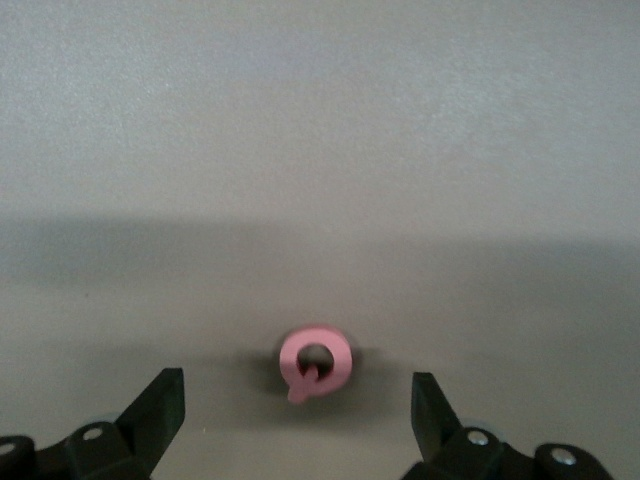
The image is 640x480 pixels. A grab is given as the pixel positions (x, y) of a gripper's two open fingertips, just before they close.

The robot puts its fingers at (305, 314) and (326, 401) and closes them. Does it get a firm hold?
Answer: Yes

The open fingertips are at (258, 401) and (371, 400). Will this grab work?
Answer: No

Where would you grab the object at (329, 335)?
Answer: [[257, 359], [373, 360]]

